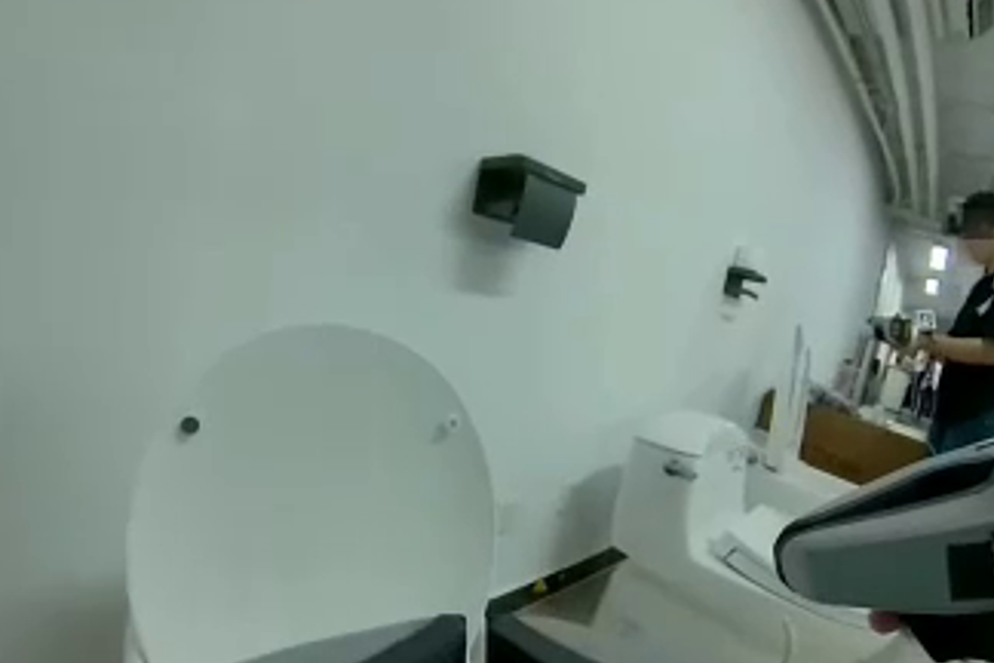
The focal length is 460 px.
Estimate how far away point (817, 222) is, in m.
2.004
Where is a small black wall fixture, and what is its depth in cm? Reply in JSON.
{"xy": [520, 191], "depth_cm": 71.6}
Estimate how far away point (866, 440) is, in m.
1.703
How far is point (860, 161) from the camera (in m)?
2.354
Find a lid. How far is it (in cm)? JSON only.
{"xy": [317, 495], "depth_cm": 42.1}
